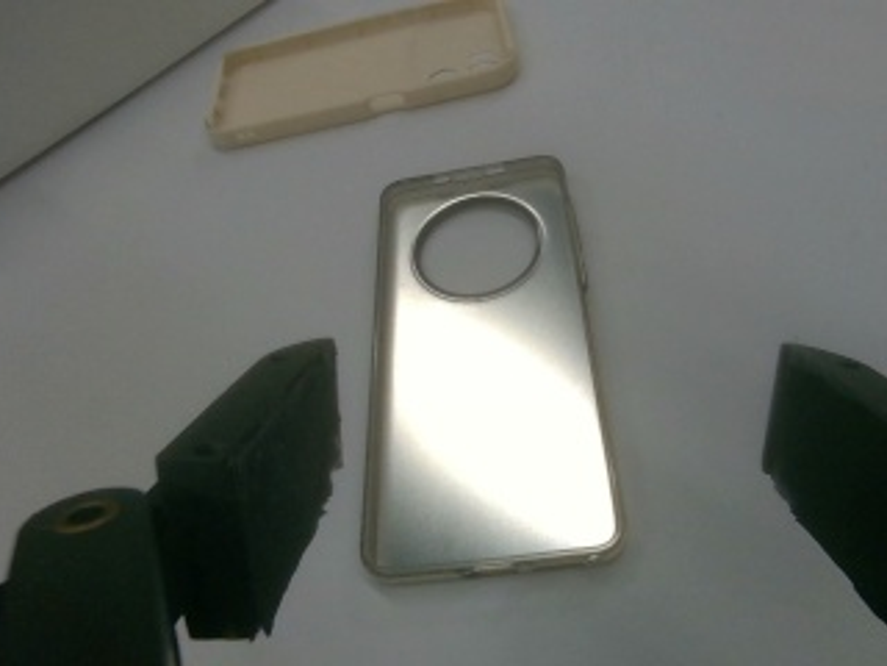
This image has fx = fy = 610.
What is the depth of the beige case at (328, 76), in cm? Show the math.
True size ≈ 16.7 cm
Endpoints: (214, 103), (511, 35)
Size in the image = √((511 − 214)² + (103 − 35)²) = 305 px
Distance from the camera = focal length × true size ÷ size in the image = 610 × 16.7 ÷ 305 = 33.4 cm
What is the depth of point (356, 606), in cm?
17.7
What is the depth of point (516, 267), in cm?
23.7
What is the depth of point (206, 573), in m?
0.067
